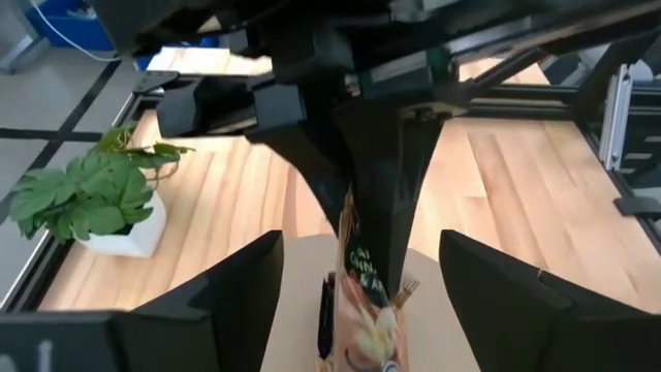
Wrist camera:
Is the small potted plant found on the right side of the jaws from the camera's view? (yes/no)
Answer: No.
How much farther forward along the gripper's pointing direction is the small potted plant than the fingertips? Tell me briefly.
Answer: Approx. 17.7 cm.
